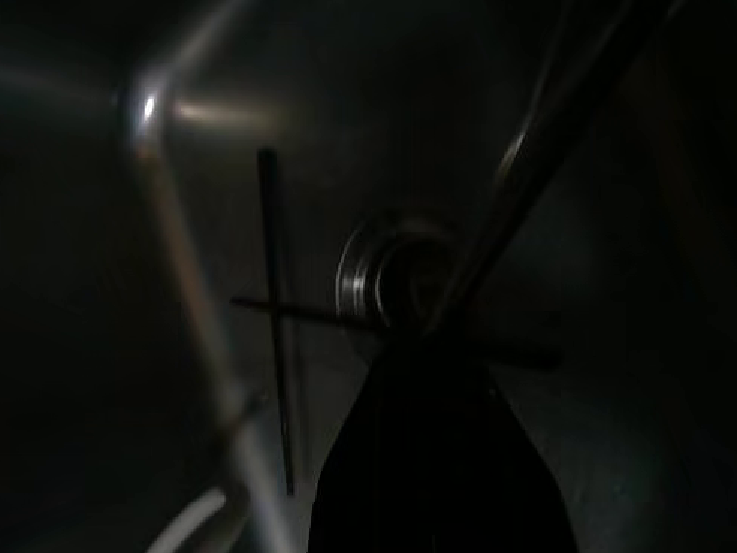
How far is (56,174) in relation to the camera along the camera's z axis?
34.6 centimetres

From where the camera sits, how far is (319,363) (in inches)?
14.64

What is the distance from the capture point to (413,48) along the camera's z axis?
0.295 meters

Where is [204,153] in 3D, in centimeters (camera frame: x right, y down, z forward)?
(-10.1, -7.6, 37.9)

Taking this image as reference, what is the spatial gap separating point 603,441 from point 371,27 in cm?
22.2

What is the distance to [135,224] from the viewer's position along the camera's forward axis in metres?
0.405

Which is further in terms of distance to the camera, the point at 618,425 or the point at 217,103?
the point at 217,103

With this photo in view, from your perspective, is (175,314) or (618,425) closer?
(618,425)

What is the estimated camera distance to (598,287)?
0.815ft

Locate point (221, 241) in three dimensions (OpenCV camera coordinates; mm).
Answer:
(-95, -23, 399)

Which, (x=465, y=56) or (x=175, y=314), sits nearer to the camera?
(x=465, y=56)

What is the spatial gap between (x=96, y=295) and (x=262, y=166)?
0.425ft

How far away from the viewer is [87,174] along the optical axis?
36.9 centimetres

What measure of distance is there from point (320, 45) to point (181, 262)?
0.179 meters

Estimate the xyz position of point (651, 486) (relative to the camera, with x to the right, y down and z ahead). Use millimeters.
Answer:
(115, 85, 244)

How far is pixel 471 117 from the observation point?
0.942 feet

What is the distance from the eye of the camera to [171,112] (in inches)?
14.85

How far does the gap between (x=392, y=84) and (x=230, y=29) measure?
0.345ft

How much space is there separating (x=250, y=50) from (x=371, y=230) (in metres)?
0.124

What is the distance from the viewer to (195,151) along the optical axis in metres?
0.382

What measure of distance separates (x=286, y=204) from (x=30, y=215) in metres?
0.142
